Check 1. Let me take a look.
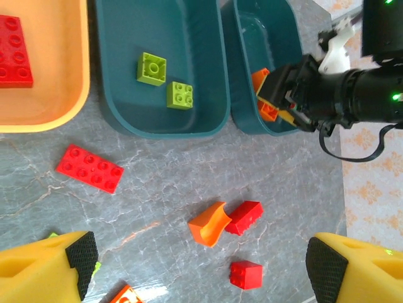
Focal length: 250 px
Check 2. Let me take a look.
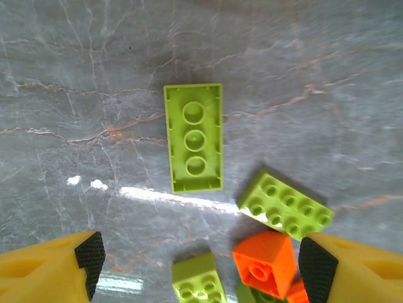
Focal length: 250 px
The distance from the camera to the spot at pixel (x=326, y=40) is 5.8 in.
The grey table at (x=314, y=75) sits 6.0 in from the camera.
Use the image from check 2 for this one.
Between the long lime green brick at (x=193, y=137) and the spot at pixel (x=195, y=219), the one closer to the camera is the long lime green brick at (x=193, y=137).
